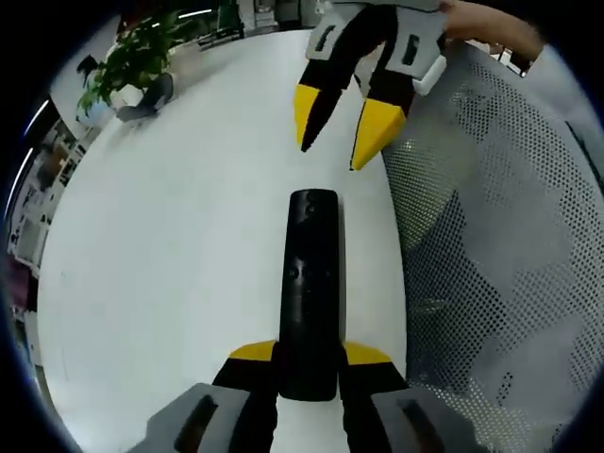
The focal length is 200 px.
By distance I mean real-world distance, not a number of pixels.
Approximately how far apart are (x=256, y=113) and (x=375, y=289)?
0.269 metres

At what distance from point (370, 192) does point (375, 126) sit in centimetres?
8.4

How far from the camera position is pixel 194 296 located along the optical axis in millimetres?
147

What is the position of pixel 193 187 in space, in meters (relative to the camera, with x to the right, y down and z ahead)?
(-0.133, -0.062, 0.189)

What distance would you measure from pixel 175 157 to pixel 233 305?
0.225 m

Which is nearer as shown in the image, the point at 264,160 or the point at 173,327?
the point at 173,327

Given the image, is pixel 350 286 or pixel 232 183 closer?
pixel 350 286

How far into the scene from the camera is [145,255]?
6.39 inches

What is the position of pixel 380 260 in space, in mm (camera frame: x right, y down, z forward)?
(55, 14, 154)

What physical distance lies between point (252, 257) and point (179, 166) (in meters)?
0.172

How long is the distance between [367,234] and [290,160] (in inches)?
4.27

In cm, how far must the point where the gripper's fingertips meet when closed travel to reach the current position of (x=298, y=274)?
3.1

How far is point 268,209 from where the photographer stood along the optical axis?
0.174 meters

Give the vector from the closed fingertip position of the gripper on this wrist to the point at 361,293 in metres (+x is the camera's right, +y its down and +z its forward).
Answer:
(0.040, -0.012, 0.022)

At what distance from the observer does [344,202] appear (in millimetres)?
174

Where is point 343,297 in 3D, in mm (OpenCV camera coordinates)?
(23, 41, 145)

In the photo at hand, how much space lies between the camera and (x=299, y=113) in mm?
117

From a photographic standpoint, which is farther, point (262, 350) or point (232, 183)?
point (232, 183)

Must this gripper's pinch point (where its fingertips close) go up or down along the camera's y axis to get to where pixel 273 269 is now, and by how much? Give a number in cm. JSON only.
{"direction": "up", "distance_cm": 2.9}

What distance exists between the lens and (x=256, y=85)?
0.274 m

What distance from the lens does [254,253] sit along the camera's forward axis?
0.160 meters

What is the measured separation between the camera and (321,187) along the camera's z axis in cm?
18.0

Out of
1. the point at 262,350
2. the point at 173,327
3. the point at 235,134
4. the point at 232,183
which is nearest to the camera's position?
the point at 262,350

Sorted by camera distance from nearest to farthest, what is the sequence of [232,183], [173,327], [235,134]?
[173,327] < [232,183] < [235,134]

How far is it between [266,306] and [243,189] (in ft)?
0.371

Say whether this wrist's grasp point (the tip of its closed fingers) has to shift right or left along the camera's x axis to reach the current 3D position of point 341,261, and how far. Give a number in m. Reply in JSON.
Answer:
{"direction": "right", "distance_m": 0.025}

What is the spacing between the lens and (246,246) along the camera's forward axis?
16.2 cm
